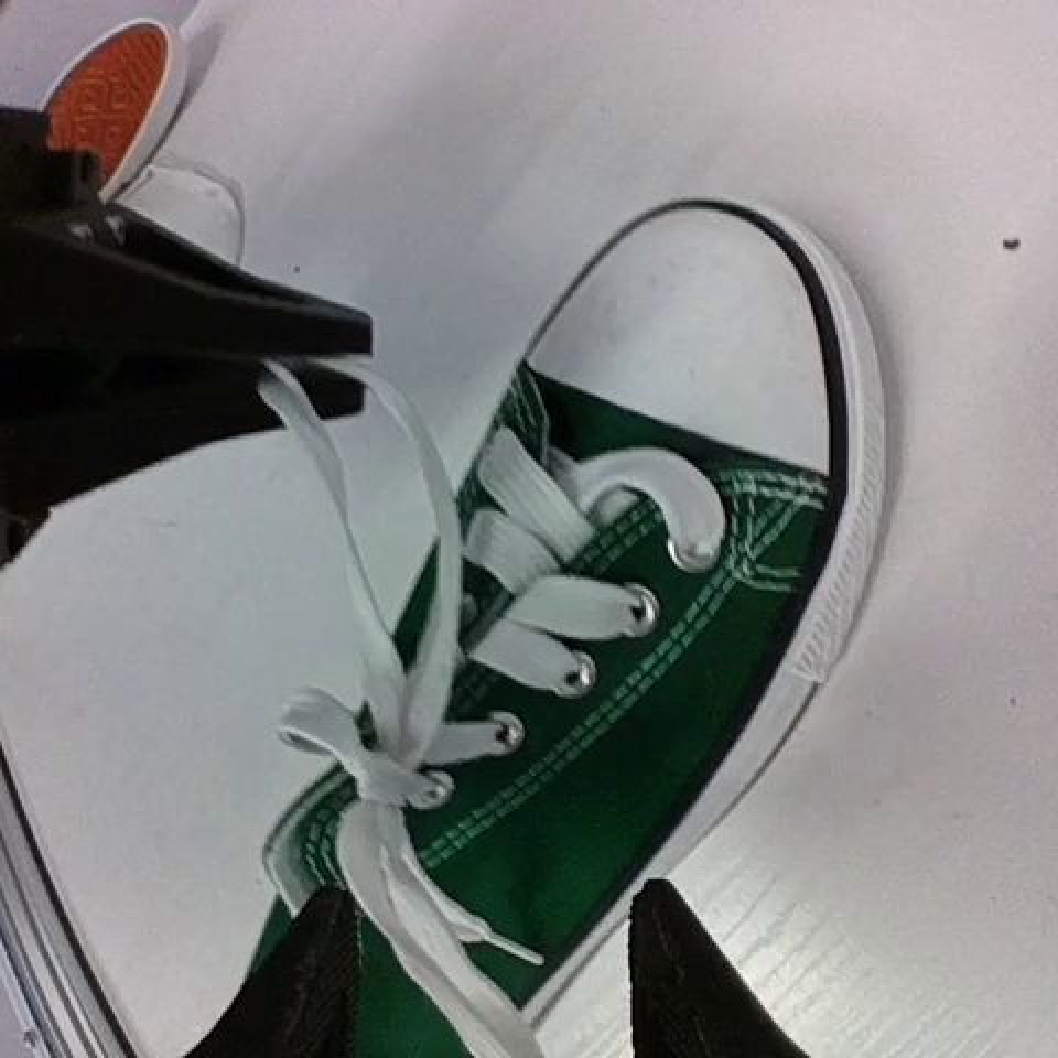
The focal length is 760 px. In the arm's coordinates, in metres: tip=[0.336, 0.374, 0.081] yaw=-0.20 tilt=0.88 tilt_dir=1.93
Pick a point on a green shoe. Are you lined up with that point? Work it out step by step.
Green shoe: pixel (640, 589)
Spot straight below the gripper: (663, 844)
Offset right in the picture ≈ 0.002 m
Offset up in the picture ≈ 0.050 m
Picture right, in the arm's axes = (cos(yaw), sin(yaw)) = (cos(-0.20), sin(-0.20)) = (0.980, -0.199)
Picture up, in the arm's axes = (-sin(yaw), cos(yaw)) = (0.199, 0.980)
Move = offset right · picture right + offset up · picture up = 0.002 · (0.980, -0.199) + 0.050 · (0.199, 0.980) = (0.012, 0.049) m
Goal = tip + move = (0.336, 0.374) + (0.012, 0.049) = (0.348, 0.423) m
Distance to move = √(0.012² + 0.049²) = 0.050 m
Lined up (within 0.02 m)? 0.050 ≥ 0.02, so no
